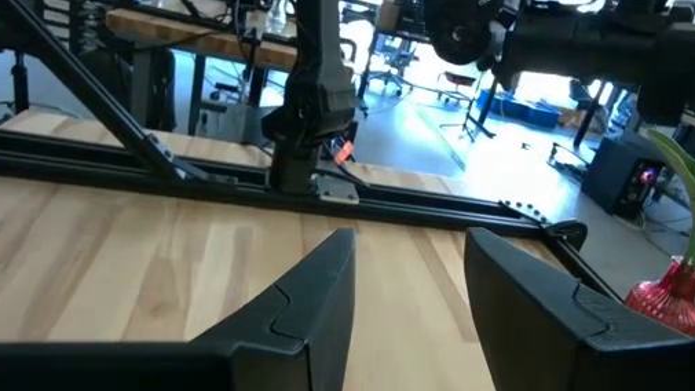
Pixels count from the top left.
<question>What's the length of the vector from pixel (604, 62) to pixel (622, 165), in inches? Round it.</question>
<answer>approximately 129 in</answer>
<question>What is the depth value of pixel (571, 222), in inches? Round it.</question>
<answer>approximately 24 in</answer>
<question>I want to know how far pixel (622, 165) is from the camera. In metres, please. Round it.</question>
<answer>approximately 3.09 m</answer>
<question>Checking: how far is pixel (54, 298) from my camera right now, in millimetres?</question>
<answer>approximately 357 mm</answer>
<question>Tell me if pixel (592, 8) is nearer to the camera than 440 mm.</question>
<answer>yes</answer>
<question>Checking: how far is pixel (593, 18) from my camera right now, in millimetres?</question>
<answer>approximately 332 mm</answer>
